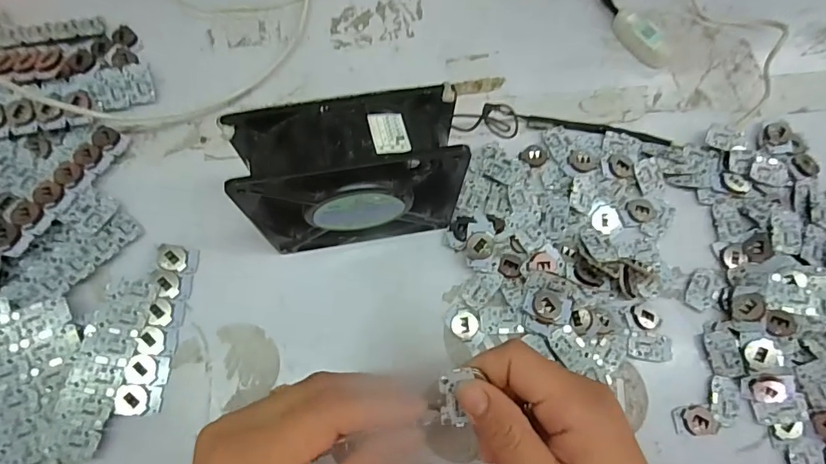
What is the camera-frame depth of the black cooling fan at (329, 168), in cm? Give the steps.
Opposite edges: (223, 189), (470, 154)
Physical size parallel to the image plane ≈ 14.9 cm
Apparent size = √((470 − 223)² + (189 − 154)²) = 249 px
Focal length ≈ 470 px
Distance from the camera = focal length × physical size / apparent size = 470 × 14.9 / 249 = 28.1 cm
